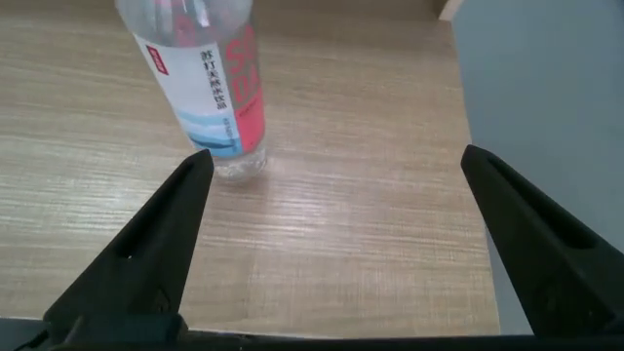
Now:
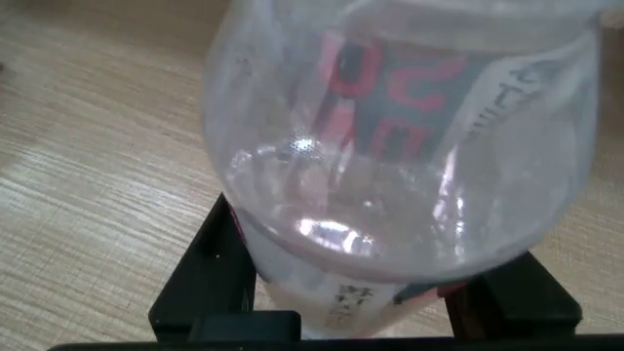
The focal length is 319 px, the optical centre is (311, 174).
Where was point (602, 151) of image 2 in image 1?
[408, 32]
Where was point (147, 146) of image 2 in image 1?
[73, 88]
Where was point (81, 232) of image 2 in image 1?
[40, 153]
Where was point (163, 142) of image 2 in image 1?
[84, 83]
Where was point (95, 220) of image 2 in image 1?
[47, 143]
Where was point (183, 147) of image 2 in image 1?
[101, 83]
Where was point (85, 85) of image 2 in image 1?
[4, 52]
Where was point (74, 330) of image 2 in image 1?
[55, 207]
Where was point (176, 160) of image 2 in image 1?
[98, 93]
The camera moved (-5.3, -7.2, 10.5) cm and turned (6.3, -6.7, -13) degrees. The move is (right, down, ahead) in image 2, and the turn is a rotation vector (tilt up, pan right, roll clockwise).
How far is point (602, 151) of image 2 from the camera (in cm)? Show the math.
Match in image 1: (408, 32)
Lens distortion: small
Without the rotation = (408, 32) rotated by (-6.3, 6.7, 13) degrees = (472, 96)
Shift in x = 472 - 602 = -130 px
Pixels from centre = 472 - 311 = 161 px
Depth = (focal length * move right - pixels from centre * move ahead) / shift = (319 * (-5.3) - 161 * 10.5) / (-130) = (-1690.7 - 1690.5) / (-130) = -3381.2 / (-130) = 26.0 cm
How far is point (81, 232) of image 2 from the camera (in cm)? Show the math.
Match in image 1: (40, 153)
Lens distortion: small
Without the rotation = (40, 153) rotated by (-6.3, 6.7, 13) degrees = (107, 137)
Shift in y = 137 - 232 = -95 px
Pixels from centre = 137 - 174 = -37 px
Depth = (focal length * move down - pixels from centre * move ahead) / shift = (319 * (-7.2) - (-37) * 10.5) / (-95) = (-2296.8 - (-388.5)) / (-95) = -1908.3 / (-95) = 20.1 cm
